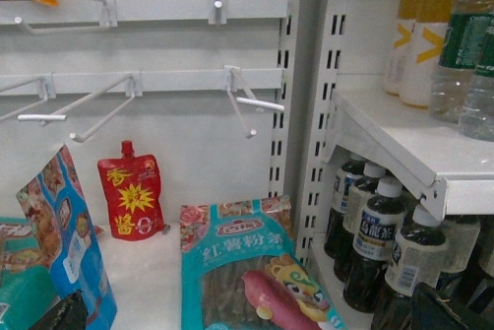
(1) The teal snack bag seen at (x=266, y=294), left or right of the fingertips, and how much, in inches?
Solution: 2.6 in right.
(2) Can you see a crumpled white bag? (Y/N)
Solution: N.
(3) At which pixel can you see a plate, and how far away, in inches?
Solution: I can't spot any plate.
